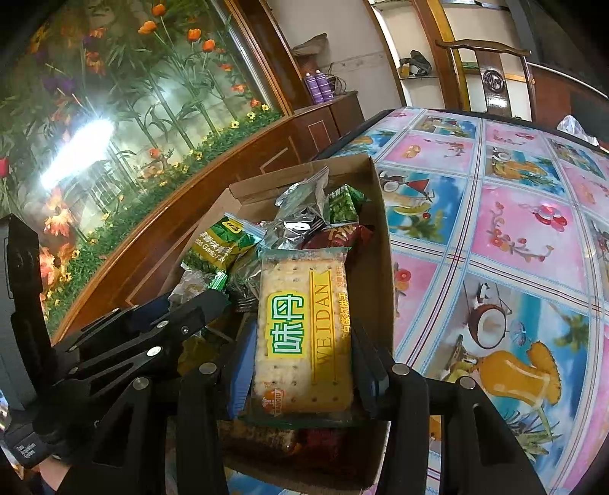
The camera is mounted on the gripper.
what depth is the point at (310,103) at
(Unit: cm) Just the number.

125.2

Is a yellow WEIDAN cracker pack in the frame?

yep

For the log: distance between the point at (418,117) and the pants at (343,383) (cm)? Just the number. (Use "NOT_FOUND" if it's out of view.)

NOT_FOUND

